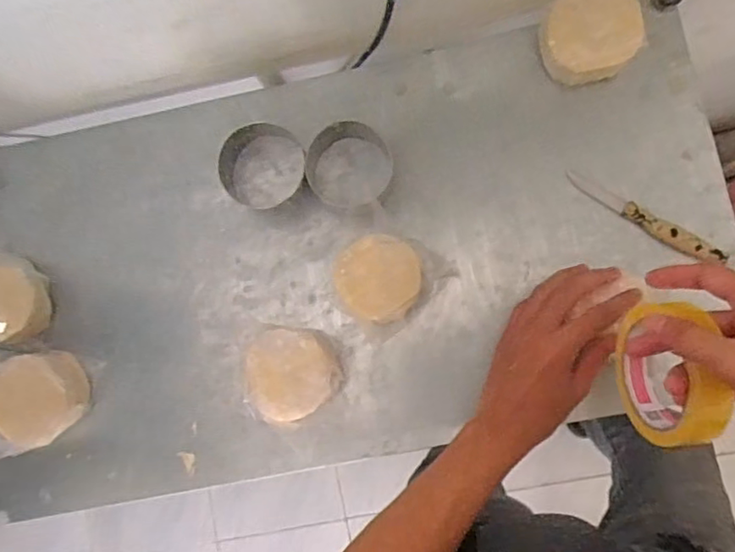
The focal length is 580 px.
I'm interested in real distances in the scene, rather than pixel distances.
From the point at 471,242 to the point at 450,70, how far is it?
17.5 centimetres

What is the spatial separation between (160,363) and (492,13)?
1.588 feet

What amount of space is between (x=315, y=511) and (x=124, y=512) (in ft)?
1.445

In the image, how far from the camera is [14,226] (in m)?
0.632

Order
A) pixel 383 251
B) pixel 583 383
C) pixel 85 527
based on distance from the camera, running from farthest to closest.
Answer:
pixel 85 527 → pixel 383 251 → pixel 583 383

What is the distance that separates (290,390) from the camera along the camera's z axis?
1.730 ft

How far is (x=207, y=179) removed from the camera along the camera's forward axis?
608 millimetres

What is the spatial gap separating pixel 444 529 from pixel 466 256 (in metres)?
0.262

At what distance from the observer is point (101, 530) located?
1346 millimetres

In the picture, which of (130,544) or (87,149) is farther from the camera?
(130,544)

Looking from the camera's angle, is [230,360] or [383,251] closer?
[383,251]

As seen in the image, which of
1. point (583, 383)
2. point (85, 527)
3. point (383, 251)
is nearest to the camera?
point (583, 383)

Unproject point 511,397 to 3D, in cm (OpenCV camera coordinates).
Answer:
(11.4, 9.7, 46.4)

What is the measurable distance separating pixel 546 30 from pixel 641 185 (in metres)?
0.171

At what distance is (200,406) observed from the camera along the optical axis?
0.596 meters

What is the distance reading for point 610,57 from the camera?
52.8 centimetres

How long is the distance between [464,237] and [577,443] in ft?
2.827

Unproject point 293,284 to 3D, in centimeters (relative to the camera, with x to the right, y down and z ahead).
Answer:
(-7.5, 0.9, 58.9)

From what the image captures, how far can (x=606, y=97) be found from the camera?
0.568 metres

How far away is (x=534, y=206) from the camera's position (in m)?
0.573

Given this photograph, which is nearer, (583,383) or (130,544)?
(583,383)

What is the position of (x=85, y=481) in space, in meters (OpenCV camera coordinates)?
(-0.283, 0.206, 0.586)

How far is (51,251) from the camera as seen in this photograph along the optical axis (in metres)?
0.628
